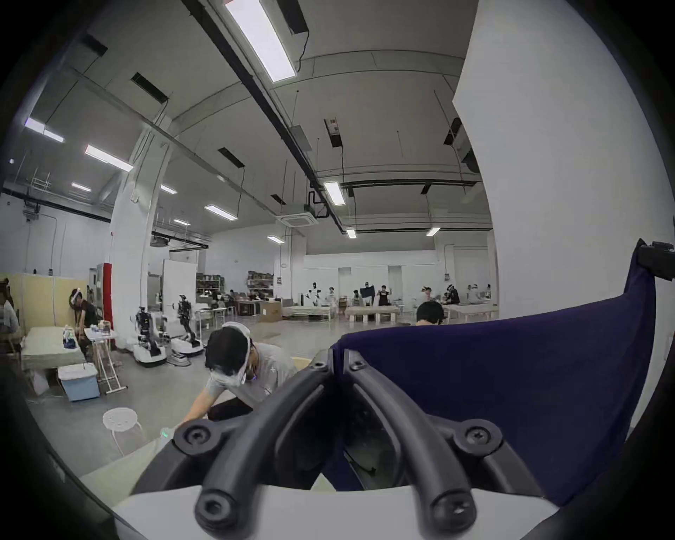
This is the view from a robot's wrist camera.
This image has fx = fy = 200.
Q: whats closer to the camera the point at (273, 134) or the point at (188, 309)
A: The point at (188, 309)
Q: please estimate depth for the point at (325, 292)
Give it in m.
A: 8.68 metres
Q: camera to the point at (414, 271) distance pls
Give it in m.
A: 8.40 metres
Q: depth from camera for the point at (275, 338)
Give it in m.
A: 5.05 metres
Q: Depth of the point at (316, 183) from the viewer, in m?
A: 4.14 metres
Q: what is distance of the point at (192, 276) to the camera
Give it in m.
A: 4.42 metres
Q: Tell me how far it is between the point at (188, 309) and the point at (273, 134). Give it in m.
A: 4.70 metres
